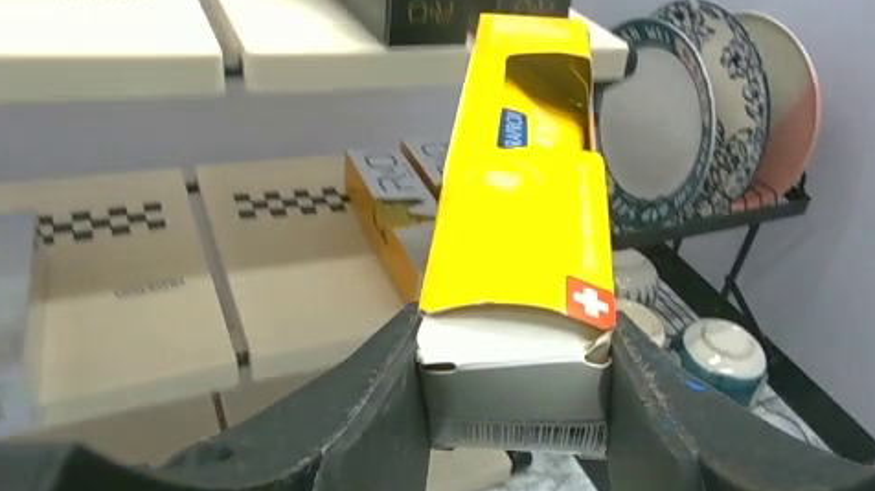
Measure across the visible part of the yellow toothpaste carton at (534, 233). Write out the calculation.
Real size ~ 3.5 cm
Edges: (435, 228), (609, 238)
Size in pixels = sqrt((609 - 435)**2 + (238 - 228)**2) = 174 px
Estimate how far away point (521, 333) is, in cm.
12.5
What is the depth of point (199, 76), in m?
0.33
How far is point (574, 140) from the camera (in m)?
0.20
